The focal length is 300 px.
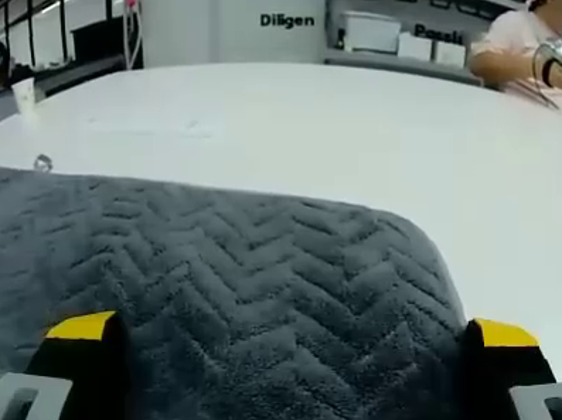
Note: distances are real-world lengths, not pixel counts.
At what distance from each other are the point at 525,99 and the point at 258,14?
2213 mm

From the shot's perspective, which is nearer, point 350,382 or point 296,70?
point 350,382

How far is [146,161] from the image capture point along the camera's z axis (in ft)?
0.893

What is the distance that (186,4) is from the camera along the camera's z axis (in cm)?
207.1

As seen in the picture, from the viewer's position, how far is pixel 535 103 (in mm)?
659

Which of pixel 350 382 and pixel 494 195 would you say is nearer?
pixel 350 382

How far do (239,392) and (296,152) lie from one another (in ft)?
0.782

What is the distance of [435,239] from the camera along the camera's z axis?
0.578ft

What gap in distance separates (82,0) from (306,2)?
3314mm

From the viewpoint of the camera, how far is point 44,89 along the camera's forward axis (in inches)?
61.06

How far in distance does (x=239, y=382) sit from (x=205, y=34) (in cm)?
273.5

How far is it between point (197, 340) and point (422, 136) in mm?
337

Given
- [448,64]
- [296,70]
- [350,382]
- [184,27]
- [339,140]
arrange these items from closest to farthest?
[350,382], [339,140], [296,70], [448,64], [184,27]

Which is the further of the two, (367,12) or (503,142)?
(367,12)

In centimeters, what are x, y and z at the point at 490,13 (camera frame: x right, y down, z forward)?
(179.1, -162.2, 165.6)

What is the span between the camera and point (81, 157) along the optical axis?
11.39 inches

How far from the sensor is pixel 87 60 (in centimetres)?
210.6

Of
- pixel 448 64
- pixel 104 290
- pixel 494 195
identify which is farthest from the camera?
pixel 448 64

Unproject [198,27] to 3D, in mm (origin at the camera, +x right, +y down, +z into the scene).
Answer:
(-728, -1578, 2194)

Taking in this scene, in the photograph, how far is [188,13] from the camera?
2.117 metres

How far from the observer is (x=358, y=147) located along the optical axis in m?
0.298

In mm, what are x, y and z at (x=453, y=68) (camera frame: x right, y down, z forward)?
(1191, -948, 1641)

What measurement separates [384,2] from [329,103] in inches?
87.52
